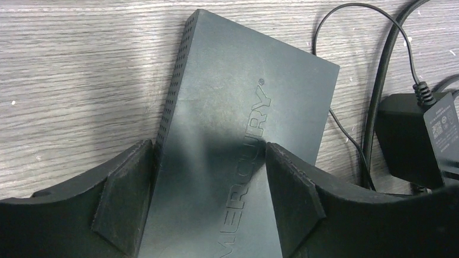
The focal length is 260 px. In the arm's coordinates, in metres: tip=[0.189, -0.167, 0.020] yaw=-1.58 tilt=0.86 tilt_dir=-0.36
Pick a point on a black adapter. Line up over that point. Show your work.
Black adapter: pixel (417, 130)
Where the gripper would land: (209, 148)
Error right in the image ≈ 0.150 m
Error up in the image ≈ 0.006 m
Image right, in the arm's axes = (cos(yaw), sin(yaw)) = (cos(-1.58), sin(-1.58)) = (-0.009, -1.000)
Image up, in the arm's axes = (-sin(yaw), cos(yaw)) = (1.000, -0.009)
Move = error right * image right + error up * image up = 0.150 * (-0.009, -1.000) + 0.006 * (1.000, -0.009) = (0.005, -0.150) m
New position = tip + move = (0.189, -0.167) + (0.005, -0.150) = (0.194, -0.317) m
Distance to move = sqrt(0.005^2 + (-0.150)^2) = 0.150 m
Lined up before moving (within 0.02 m)? 0.150 >= 0.02, so no
